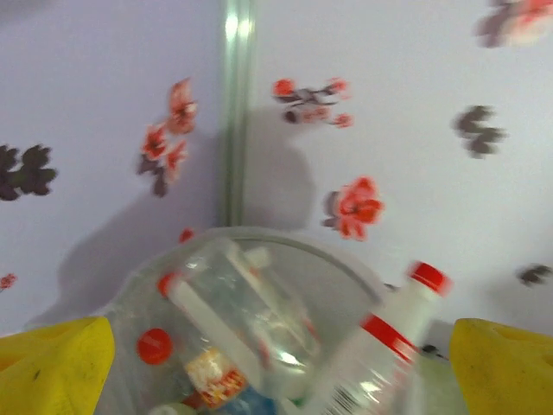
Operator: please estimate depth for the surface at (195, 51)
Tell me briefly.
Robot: Somewhere near 39.9 centimeters.
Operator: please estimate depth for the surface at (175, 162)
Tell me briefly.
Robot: Somewhere near 43.2 centimeters.
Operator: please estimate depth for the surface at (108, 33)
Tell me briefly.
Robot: Somewhere near 28.1 centimeters.
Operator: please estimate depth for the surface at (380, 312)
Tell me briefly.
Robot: Somewhere near 27.7 centimeters.
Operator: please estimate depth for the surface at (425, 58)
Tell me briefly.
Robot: Somewhere near 39.3 centimeters.
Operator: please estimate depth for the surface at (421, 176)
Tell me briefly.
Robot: Somewhere near 46.6 centimeters.
